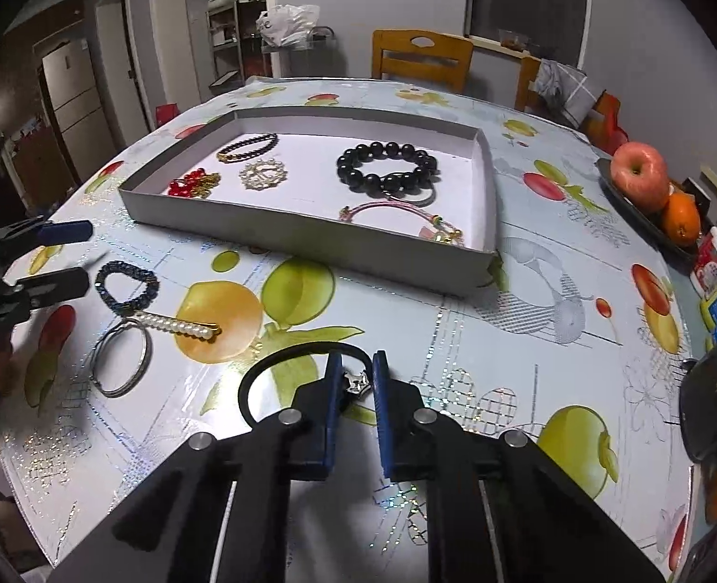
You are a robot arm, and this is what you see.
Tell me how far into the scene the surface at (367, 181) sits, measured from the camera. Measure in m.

0.209 m

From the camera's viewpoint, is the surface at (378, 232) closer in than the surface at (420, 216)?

yes

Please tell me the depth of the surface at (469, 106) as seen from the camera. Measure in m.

0.422 m

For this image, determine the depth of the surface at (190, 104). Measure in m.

1.773 m

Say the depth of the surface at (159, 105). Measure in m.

1.621 m

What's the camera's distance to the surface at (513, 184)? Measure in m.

0.244 m

